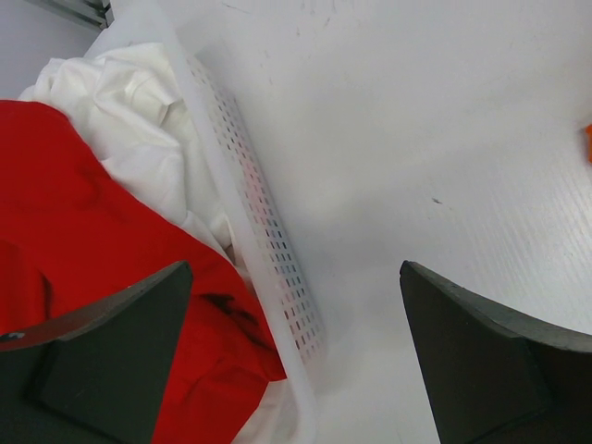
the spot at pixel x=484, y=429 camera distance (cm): 8.4
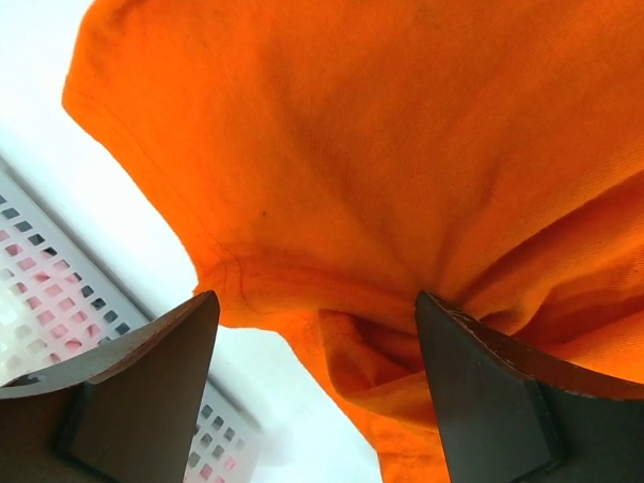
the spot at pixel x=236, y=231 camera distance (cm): 17.3
